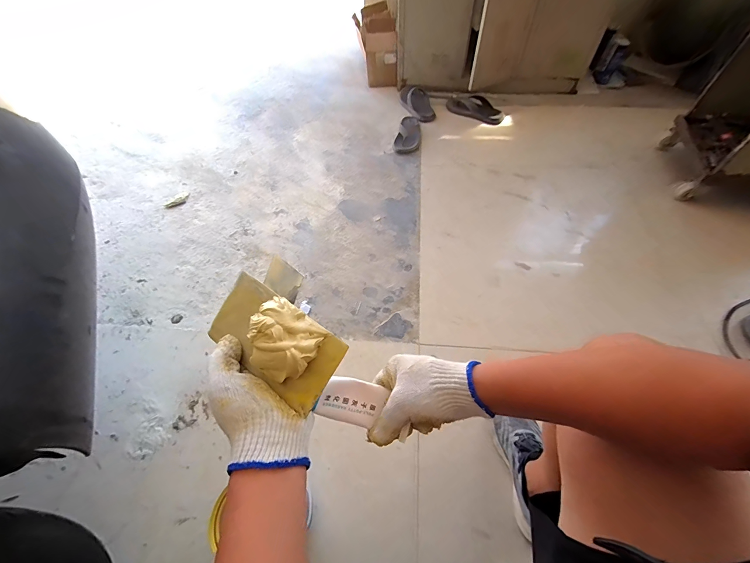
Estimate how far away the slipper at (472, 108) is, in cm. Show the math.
Edge pixels: (447, 99), (504, 117)
Real span parallel to the image plane ≈ 27.9 cm
Span in the image = √((504 - 447)² + (117 - 99)²) = 60 px
Focal length ≈ 330 px
Distance = focal length · real span / span in the image = 330 · 27.9 / 60 = 153.4 cm
